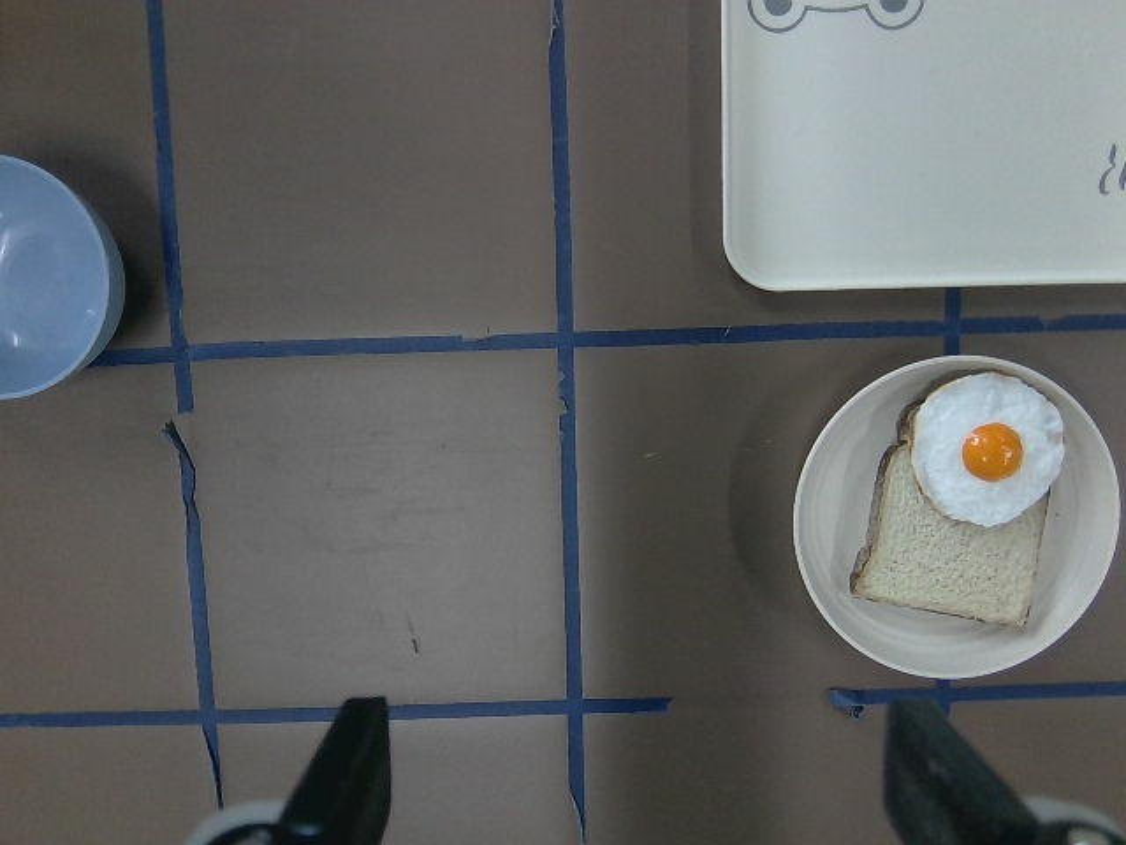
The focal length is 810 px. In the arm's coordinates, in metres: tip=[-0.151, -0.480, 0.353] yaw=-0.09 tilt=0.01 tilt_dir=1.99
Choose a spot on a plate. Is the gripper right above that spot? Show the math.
Plate: at (834, 513)
Spot straight below the gripper: (589, 459)
Error right in the picture: about 0.156 m
Error up in the picture: about -0.036 m
Picture right, in the arm's axes = (cos(yaw), sin(yaw)) = (cos(-0.09), sin(-0.09)) = (0.996, -0.090)
Picture up, in the arm's axes = (-sin(yaw), cos(yaw)) = (0.090, 0.996)
Move = error right * picture right + error up * picture up = 0.156 * (0.996, -0.090) + (-0.036) * (0.090, 0.996) = (0.152, -0.050) m
New position = tip + move = (-0.151, -0.480) + (0.152, -0.050) = (0.001, -0.530) m
Distance to move = sqrt(0.152^2 + (-0.050)^2) = 0.160 m
Lined up (within 0.02 m)? 0.160 >= 0.02, so no
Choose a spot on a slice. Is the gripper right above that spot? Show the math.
Slice: at (943, 564)
Spot straight below the gripper: (589, 459)
Error right in the picture: about 0.220 m
Error up in the picture: about -0.066 m
Picture right, in the arm's axes = (cos(yaw), sin(yaw)) = (cos(-0.09), sin(-0.09)) = (0.996, -0.090)
Picture up, in the arm's axes = (-sin(yaw), cos(yaw)) = (0.090, 0.996)
Move = error right * picture right + error up * picture up = 0.220 * (0.996, -0.090) + (-0.066) * (0.090, 0.996) = (0.213, -0.086) m
New position = tip + move = (-0.151, -0.480) + (0.213, -0.086) = (0.062, -0.566) m
Distance to move = sqrt(0.213^2 + (-0.086)^2) = 0.230 m
Lined up (within 0.02 m)? 0.230 >= 0.02, so no
